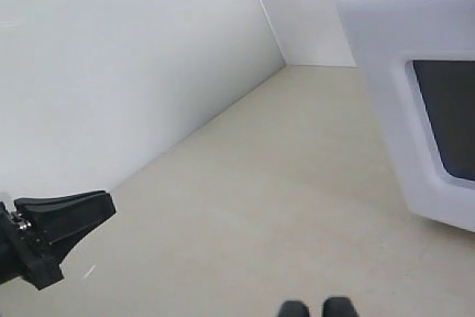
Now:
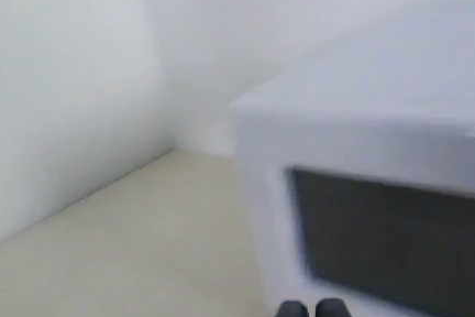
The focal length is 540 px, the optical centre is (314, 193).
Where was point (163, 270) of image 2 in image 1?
[291, 185]
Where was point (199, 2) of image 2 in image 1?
out of view
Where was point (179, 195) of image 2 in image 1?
[297, 110]
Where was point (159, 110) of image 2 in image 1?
[267, 26]
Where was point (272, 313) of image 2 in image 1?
[406, 218]
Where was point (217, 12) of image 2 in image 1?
out of view
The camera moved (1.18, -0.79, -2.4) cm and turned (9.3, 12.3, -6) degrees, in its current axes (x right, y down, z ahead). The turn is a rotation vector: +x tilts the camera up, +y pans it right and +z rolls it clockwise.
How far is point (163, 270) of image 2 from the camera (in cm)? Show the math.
Same point in image 1: (291, 185)
Lens distortion: small
Corrected for the turn = (291, 185) rotated by (-9.3, -12.3, 6) degrees = (167, 266)
Shift in x = 167 - 163 = 4 px, too small to triangulate
Depth by eye ≈ 76.8 cm
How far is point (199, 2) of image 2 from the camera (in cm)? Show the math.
Same point in image 1: out of view, so can't triangulate
Depth by eye ≈ 85.3 cm
